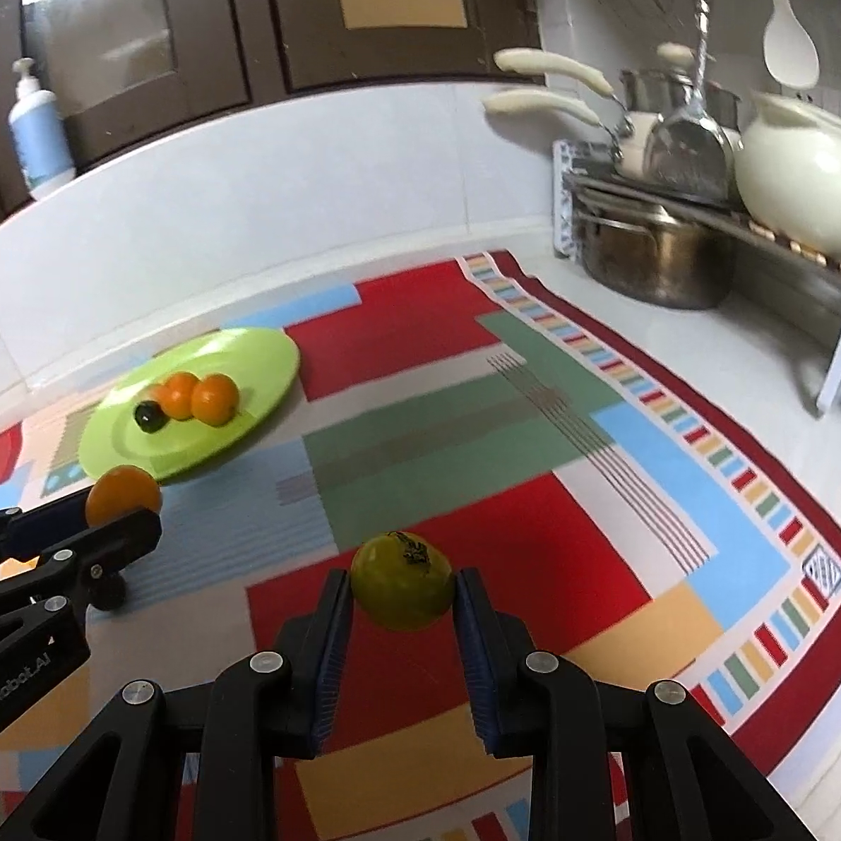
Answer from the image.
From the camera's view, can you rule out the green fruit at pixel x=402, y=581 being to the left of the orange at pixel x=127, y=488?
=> yes
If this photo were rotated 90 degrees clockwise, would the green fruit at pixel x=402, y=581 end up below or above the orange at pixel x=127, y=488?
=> below
